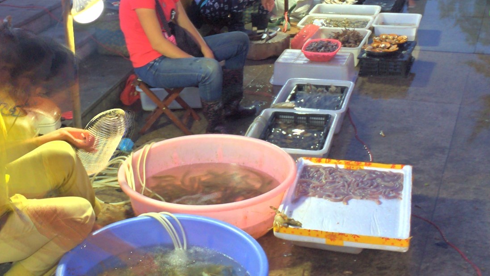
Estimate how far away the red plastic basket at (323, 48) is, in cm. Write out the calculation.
Opposite edges: (301, 48), (340, 48)
Actual span ≈ 30.1 cm
Span in pixels = 340 - 301 = 39 px
Focal length ≈ 660 px
Distance = focal length × actual span / span in pixels = 660 × 30.1 / 39 = 509.4 cm
